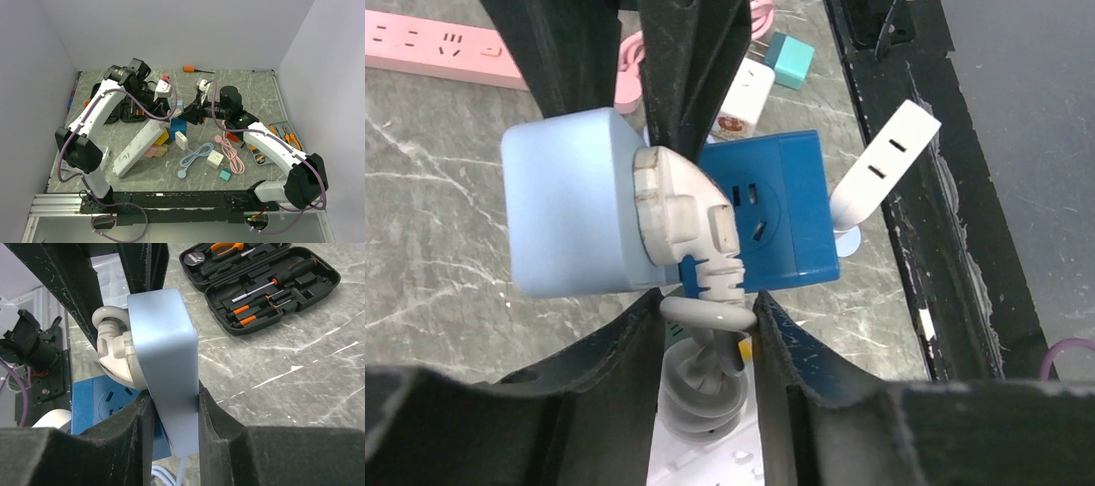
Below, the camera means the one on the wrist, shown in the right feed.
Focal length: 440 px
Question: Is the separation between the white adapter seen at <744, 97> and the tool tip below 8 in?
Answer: no

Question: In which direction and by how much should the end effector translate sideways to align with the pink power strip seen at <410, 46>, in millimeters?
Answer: left 282 mm

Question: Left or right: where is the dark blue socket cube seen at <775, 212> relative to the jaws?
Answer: right

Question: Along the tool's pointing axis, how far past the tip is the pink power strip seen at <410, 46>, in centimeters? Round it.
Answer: 30 cm

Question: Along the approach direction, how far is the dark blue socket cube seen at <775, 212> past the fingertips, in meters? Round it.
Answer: 0.03 m

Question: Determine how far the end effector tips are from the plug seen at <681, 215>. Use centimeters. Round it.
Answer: 4 cm

